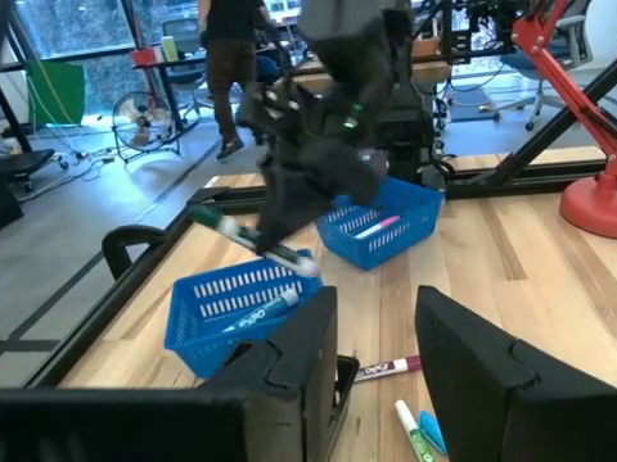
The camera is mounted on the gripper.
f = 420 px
(1) closer one? the green marker at pixel [248, 239] / the surface at [408, 272]
Solution: green marker at pixel [248, 239]
(2) I'd like the distance from the camera to the surface at [611, 28]. I need it in centimeters. Digits only.
Solution: 297.4
(3) How much farther from the camera is the surface at [277, 313] than the surface at [528, 381] in centimeters? Digits only.
Solution: 37.6
(4) Where along the depth axis is the surface at [585, 291], counting from the camera in centimeters? Digits only.
Solution: 41.5
(5) What is the range offset of the surface at [175, 254] behind the surface at [214, 398] in centimeters? Digits only.
Solution: 60.4
